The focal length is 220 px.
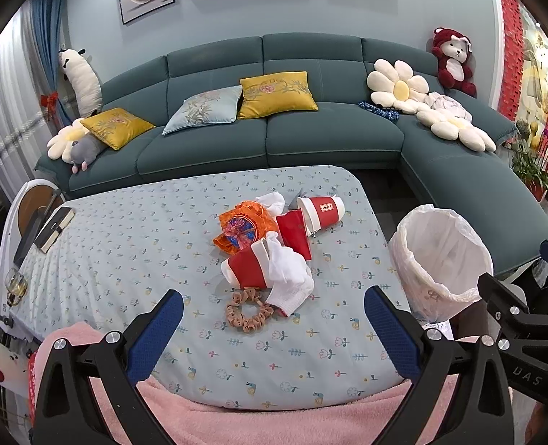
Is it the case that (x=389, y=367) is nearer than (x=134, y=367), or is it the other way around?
(x=134, y=367)

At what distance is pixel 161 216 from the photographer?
544 mm

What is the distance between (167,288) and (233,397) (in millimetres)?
240

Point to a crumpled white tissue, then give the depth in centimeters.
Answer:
(289,271), 33.4 centimeters

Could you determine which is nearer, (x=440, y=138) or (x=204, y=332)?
(x=204, y=332)

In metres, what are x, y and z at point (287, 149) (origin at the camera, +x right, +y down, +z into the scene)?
(0.060, -0.333, 0.974)

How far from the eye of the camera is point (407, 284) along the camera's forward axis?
0.359 m

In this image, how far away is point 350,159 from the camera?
1.006 m

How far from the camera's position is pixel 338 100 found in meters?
1.250

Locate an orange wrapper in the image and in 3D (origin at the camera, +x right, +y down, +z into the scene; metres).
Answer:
(244, 227), at (-0.056, 0.010, 0.421)

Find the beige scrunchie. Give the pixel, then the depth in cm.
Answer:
[248, 310], 35.0 cm

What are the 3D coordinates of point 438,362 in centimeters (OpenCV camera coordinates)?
(5.7, 4.9, 4.9)

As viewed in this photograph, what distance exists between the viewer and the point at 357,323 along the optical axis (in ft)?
1.030

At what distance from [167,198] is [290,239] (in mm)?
411

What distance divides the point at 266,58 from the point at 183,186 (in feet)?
3.944

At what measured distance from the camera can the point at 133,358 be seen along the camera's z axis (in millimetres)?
61

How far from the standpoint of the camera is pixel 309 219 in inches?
17.25

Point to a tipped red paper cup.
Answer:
(246, 269)

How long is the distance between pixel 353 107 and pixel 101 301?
1.430 meters

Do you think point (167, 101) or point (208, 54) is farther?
point (167, 101)

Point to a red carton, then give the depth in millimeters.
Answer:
(295, 233), 380 millimeters

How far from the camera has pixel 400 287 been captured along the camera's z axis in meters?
0.345
